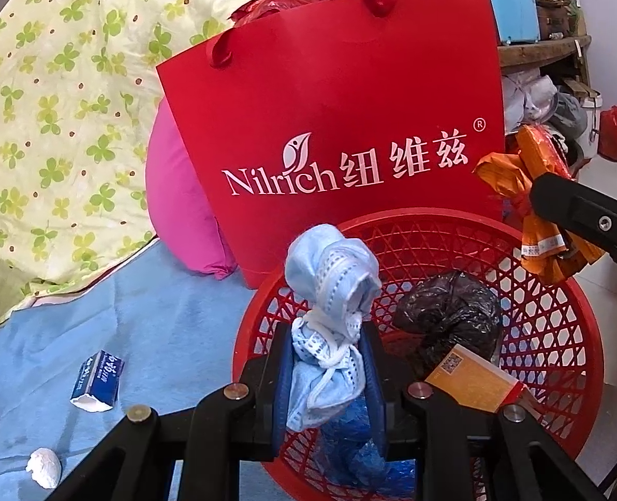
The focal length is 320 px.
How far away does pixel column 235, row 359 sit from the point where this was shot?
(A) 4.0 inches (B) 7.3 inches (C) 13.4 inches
B
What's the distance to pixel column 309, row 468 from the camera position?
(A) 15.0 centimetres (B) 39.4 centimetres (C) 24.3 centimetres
A
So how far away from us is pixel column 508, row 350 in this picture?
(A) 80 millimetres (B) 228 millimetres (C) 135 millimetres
B
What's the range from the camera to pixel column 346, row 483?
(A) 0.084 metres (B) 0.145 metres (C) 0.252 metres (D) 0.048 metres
B
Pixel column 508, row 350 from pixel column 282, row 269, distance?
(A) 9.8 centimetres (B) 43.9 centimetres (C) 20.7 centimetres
C
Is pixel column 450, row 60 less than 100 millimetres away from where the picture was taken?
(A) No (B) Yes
A
